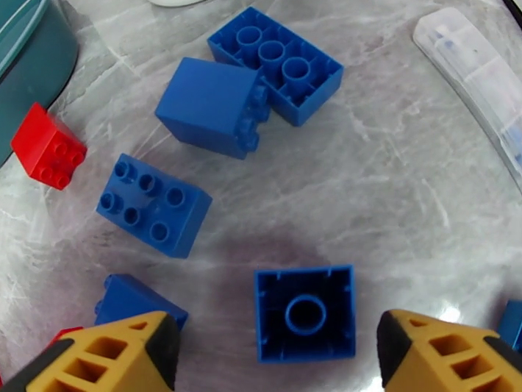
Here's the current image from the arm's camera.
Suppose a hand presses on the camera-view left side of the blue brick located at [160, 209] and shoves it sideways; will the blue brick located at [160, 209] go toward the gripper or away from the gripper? toward the gripper
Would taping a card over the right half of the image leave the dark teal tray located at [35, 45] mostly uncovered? yes
